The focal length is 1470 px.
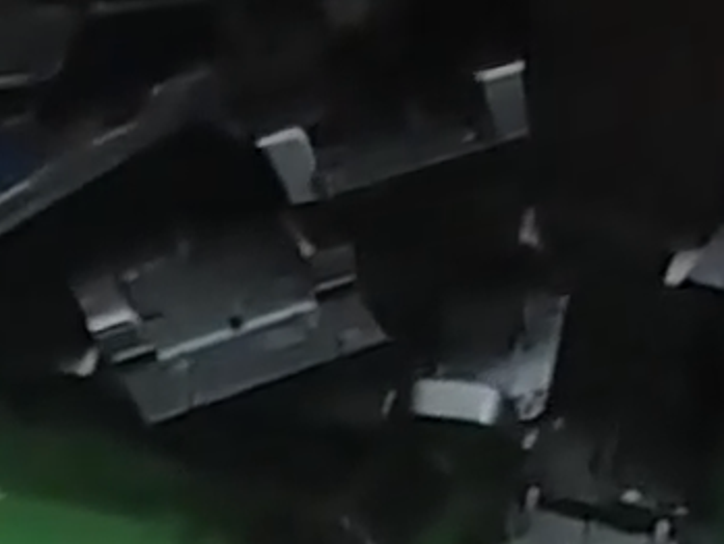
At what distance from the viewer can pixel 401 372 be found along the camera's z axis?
18.27 inches

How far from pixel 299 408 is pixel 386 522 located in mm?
46

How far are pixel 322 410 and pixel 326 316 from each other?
54 millimetres

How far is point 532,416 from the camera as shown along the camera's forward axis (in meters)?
0.440

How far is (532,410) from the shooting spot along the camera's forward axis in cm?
44.3

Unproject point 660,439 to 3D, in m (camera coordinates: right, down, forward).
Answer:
(0.096, 0.054, 0.484)

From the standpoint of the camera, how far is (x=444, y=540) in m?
0.464

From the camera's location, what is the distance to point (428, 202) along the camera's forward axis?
46.4 cm

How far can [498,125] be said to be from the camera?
17.12 inches

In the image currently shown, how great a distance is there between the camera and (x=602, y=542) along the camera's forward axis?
1.517ft

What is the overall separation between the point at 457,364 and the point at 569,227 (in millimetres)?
57

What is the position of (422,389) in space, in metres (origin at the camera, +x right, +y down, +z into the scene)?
(0.018, 0.035, 0.439)

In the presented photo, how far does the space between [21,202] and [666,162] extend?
20.2cm

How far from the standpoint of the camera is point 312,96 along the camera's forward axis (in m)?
0.456

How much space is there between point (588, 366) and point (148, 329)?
0.474 ft

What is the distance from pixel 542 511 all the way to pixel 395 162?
12.3 centimetres

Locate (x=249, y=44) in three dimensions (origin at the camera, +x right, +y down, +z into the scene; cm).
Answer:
(-3.5, -7.1, 46.3)

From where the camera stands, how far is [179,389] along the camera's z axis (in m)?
0.403
